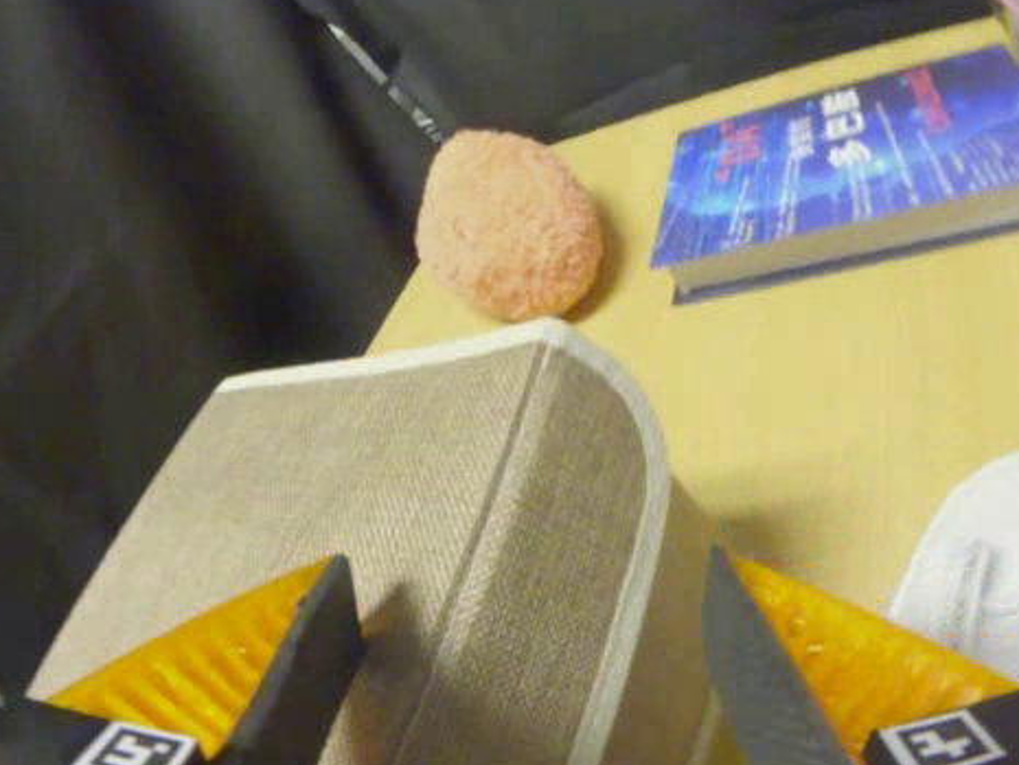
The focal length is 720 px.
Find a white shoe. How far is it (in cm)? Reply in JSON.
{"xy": [1017, 590], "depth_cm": 14.4}
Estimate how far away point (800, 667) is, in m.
0.09
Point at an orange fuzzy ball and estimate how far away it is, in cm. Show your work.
Location: (511, 229)
Opposite edges: (422, 208), (602, 247)
Apparent size = sqrt((602 - 422)**2 + (247 - 208)**2) = 184 px
Actual size ~ 11.0 cm
Distance from the camera = focal length * actual size / apparent size = 720 * 11.0 / 184 = 43.0 cm
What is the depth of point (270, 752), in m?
0.07
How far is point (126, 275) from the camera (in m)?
0.58
